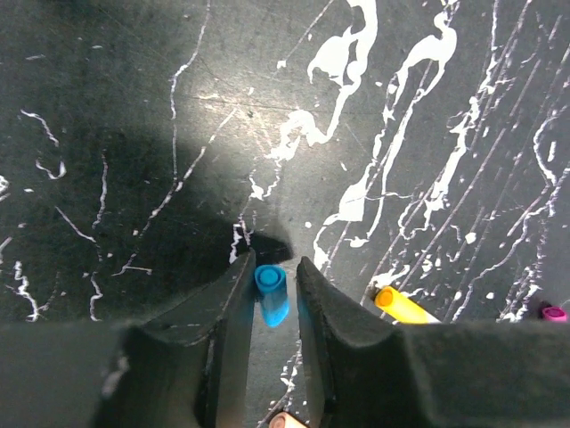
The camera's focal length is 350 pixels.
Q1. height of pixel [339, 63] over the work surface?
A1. It's 0.0cm up.

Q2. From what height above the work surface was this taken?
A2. The camera is at 13.3cm.

